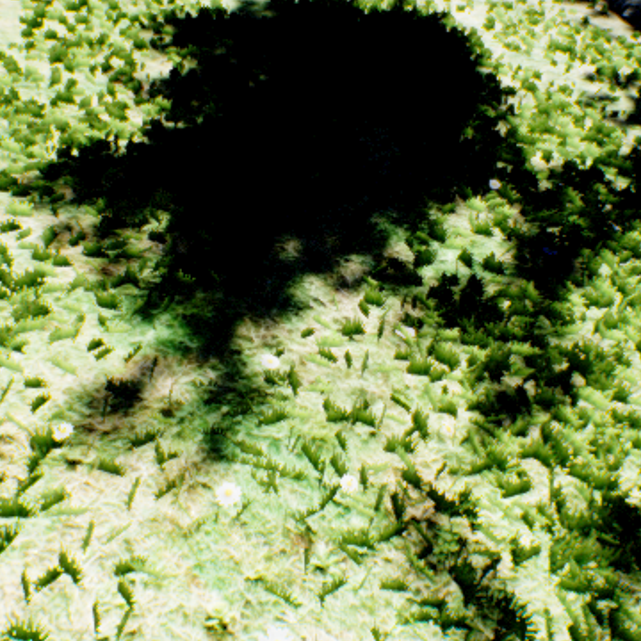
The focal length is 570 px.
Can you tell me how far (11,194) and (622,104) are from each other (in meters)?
4.33

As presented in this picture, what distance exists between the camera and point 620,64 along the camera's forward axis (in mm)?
4796

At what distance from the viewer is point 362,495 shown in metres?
1.89

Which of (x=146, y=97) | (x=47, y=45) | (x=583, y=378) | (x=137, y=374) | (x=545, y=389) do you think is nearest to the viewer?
(x=137, y=374)

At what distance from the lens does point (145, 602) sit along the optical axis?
158 centimetres

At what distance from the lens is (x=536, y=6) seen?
19.3 ft

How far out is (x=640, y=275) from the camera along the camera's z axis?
2.83 meters

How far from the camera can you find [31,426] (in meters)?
1.83

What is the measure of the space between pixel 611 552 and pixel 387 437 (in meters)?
0.74

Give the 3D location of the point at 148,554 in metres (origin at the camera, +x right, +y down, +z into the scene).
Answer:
(-0.47, 0.62, 1.65)

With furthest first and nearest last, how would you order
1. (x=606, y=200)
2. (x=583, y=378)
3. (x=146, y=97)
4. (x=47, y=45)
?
(x=47, y=45)
(x=146, y=97)
(x=606, y=200)
(x=583, y=378)

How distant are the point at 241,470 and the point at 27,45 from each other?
11.2ft

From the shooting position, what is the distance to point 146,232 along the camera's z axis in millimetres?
2554

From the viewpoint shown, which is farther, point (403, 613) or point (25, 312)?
point (25, 312)

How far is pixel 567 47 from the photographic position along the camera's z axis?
4876 mm

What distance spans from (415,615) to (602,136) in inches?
136

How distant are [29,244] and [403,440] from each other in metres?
1.67

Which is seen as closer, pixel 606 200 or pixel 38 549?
pixel 38 549

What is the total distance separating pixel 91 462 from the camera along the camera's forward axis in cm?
179

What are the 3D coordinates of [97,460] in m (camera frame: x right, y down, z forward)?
(-0.67, 0.41, 1.80)

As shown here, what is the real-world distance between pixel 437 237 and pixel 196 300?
48.5 inches

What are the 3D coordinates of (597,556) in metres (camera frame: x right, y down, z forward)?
(0.84, 0.70, 1.84)

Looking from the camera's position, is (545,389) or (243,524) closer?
(243,524)
